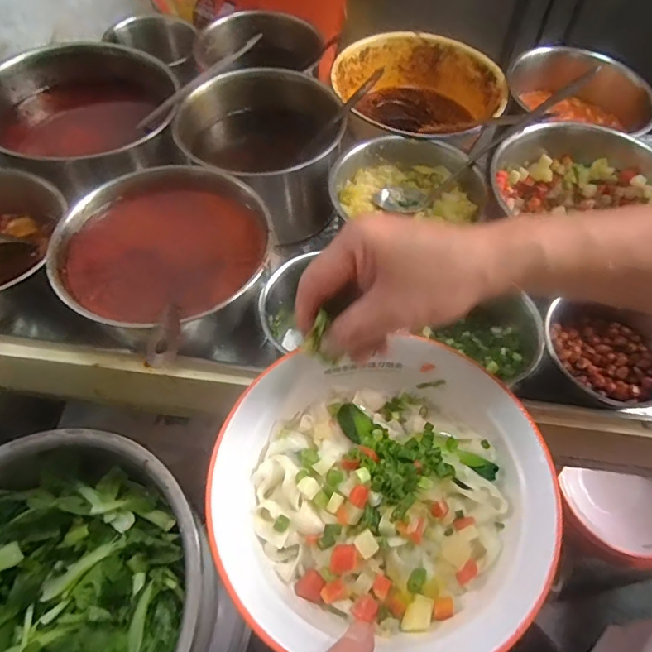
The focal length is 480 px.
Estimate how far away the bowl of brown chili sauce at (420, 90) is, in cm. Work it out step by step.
Opposite edges: (330, 79), (509, 95)
True size ≈ 22.2 cm
Apparent size = √((509 − 330)² + (95 − 79)²) = 180 px
Distance from the camera = focal length × true size / apparent size = 480 × 22.2 / 180 = 59.2 cm
